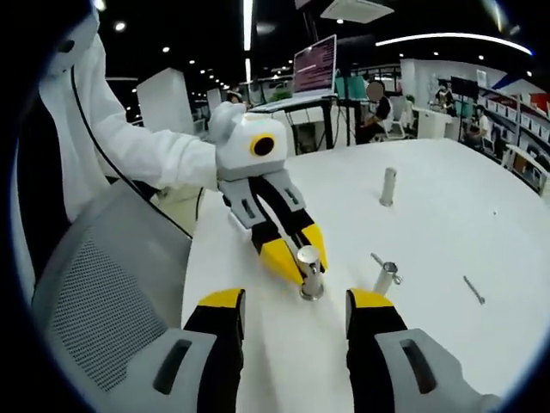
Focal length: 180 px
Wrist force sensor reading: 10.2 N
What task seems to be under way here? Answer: The grippers seem to be handling or assembling small metal parts on the table.
Is the spot at pixel (167, 87) at a shallower depth than the held pin at (308, 269)? Answer yes or no. Answer: No
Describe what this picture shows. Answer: A robot gripper with yellow-tipped fingers reaches over a white table with several small metal parts on it, in a busy office with people in the background.
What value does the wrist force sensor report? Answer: The wrist force sensor reports 10.2 N.
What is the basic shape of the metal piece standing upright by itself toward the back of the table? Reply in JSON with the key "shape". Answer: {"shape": "cylinder"}
